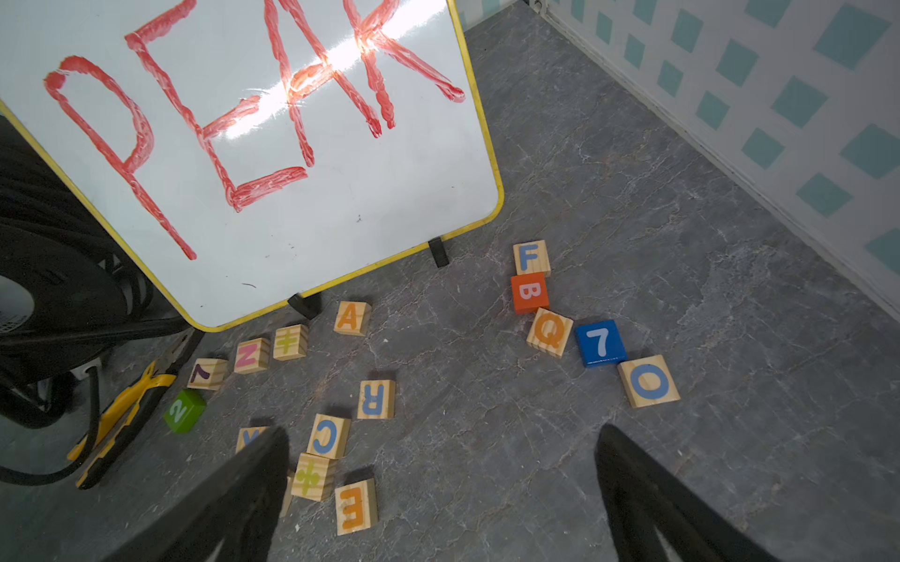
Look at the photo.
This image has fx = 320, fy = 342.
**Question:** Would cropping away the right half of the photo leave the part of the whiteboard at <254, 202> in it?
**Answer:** yes

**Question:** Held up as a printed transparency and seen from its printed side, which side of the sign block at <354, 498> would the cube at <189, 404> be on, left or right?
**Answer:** left

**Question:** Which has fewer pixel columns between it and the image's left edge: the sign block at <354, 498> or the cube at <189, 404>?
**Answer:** the cube

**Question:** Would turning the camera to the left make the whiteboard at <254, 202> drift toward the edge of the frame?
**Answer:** no

